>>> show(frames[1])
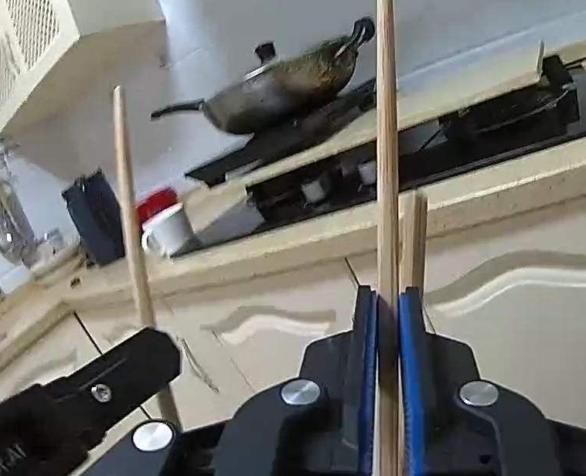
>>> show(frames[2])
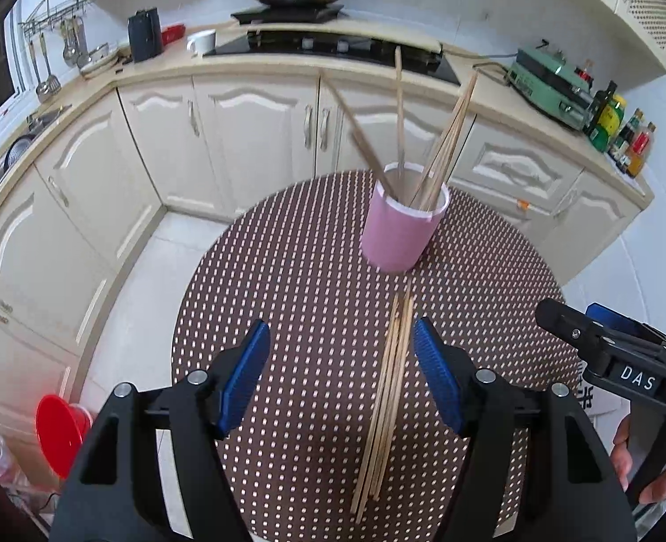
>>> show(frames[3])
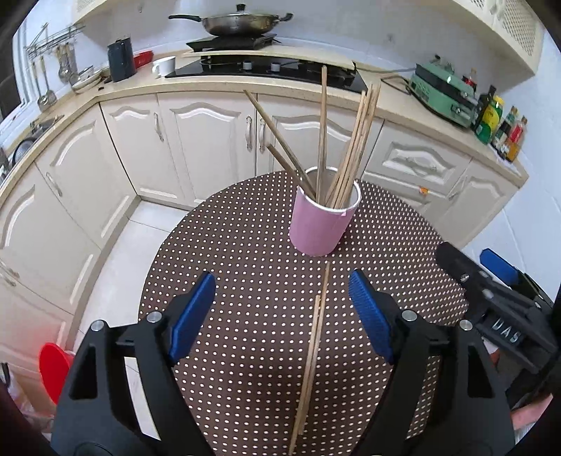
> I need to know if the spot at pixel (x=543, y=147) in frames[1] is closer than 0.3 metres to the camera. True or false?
False.
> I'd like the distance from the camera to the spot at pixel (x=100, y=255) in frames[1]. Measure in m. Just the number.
1.161
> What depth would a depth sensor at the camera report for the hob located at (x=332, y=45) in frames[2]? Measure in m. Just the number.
0.555
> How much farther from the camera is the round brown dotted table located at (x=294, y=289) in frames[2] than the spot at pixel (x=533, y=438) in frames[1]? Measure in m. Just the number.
0.248
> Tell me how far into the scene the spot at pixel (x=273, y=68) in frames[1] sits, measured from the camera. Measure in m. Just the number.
0.727
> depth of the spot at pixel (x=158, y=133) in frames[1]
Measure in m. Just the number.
1.448
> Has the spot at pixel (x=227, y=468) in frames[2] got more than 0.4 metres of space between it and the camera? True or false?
False.
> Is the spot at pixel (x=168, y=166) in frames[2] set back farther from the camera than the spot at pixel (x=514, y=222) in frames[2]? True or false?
True.
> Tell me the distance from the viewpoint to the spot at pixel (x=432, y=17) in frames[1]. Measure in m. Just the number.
0.897
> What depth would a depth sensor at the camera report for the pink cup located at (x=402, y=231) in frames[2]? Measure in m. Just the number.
0.270
